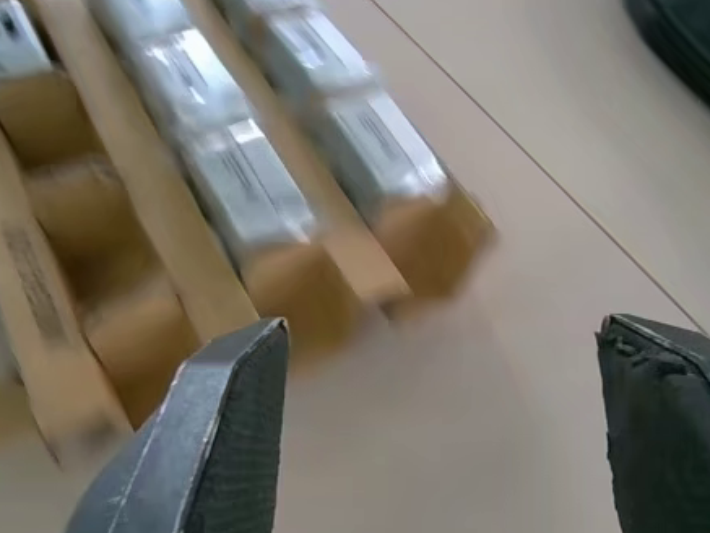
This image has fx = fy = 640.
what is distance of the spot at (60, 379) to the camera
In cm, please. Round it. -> 16 cm
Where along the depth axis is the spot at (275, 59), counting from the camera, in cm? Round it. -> 22 cm
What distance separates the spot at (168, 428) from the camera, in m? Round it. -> 0.07 m
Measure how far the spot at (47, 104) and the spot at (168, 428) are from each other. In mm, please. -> 177 mm
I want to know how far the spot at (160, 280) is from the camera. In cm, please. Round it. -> 18 cm
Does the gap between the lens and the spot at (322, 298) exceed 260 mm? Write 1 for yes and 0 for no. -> 0
